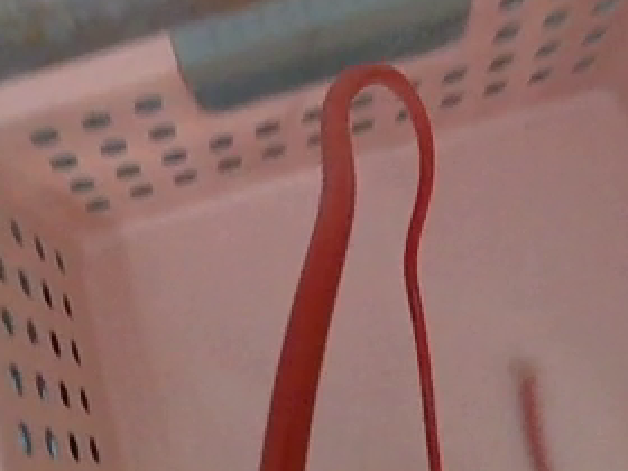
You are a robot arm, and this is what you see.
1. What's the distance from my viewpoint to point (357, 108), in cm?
Approx. 27.0 cm
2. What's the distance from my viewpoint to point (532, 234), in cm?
Approx. 28.5 cm
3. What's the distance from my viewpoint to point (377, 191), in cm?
Approx. 29.3 cm
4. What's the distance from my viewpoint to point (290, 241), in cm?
Approx. 29.1 cm
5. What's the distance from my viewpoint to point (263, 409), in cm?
Approx. 27.5 cm
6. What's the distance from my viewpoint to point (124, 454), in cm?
Approx. 27.4 cm
